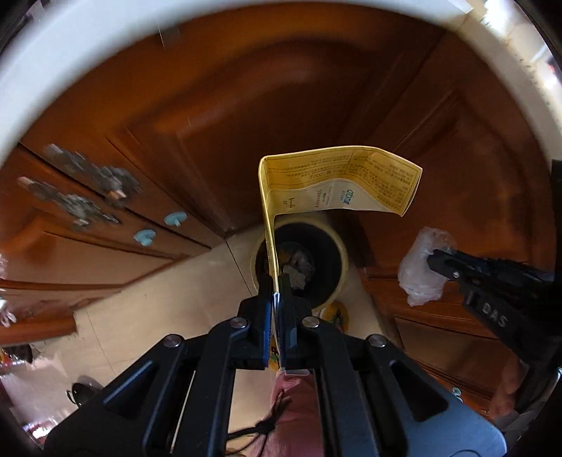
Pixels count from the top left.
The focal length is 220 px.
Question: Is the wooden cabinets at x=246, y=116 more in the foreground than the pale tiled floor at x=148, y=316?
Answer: yes

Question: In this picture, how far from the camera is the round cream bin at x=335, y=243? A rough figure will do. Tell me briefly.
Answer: About 507 mm.

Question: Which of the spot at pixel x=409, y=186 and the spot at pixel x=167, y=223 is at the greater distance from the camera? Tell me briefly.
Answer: Probably the spot at pixel x=167, y=223.

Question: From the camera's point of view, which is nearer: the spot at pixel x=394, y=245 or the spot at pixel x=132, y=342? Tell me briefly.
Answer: The spot at pixel x=394, y=245 is closer.

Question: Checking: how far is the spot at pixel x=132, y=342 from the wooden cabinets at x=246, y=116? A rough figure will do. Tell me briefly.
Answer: Somewhere around 964 mm.

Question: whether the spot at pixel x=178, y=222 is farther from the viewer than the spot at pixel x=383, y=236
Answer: no

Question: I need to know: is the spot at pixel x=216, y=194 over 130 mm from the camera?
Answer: yes

